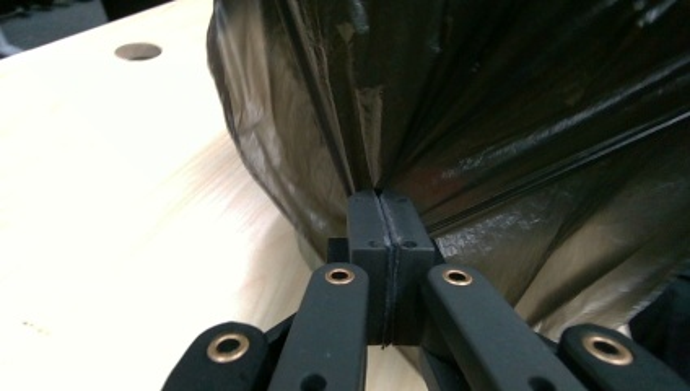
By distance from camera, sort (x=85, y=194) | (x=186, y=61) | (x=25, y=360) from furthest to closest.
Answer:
1. (x=186, y=61)
2. (x=85, y=194)
3. (x=25, y=360)

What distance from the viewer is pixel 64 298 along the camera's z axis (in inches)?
7.86

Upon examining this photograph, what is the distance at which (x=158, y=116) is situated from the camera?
331mm

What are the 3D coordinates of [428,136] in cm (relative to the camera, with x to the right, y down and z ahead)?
(2.2, -1.6, 9.5)

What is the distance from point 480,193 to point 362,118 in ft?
0.13

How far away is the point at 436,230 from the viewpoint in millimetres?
123

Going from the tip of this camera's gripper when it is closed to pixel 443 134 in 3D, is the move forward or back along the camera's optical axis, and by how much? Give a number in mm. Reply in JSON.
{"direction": "back", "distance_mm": 19}

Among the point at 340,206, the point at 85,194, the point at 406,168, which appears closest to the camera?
the point at 406,168

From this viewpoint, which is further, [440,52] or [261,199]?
[261,199]

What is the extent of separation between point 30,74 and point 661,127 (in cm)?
48.6

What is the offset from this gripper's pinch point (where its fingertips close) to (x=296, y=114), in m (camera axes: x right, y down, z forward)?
(-0.026, -0.035, 0.007)

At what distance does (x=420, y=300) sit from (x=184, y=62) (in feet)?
1.40

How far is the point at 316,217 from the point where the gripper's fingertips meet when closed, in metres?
0.06

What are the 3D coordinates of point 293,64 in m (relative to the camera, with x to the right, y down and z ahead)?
(-0.015, -0.038, 0.101)

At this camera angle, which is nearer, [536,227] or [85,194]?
[536,227]

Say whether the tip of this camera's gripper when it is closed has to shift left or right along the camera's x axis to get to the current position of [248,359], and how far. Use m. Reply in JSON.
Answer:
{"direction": "left", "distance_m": 0.024}

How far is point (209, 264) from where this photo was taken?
8.99 inches

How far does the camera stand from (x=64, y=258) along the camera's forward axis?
0.22m

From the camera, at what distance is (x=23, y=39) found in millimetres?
1715

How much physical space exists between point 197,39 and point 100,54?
0.11 metres

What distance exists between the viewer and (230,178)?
0.29 metres

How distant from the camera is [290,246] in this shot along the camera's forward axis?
246mm

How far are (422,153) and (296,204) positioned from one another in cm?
8.5

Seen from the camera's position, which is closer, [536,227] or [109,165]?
[536,227]

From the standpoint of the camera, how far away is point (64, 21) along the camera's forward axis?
190.0 centimetres

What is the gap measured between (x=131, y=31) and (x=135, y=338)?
417mm

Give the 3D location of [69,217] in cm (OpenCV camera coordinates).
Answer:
(-18.8, 1.5, 23.9)
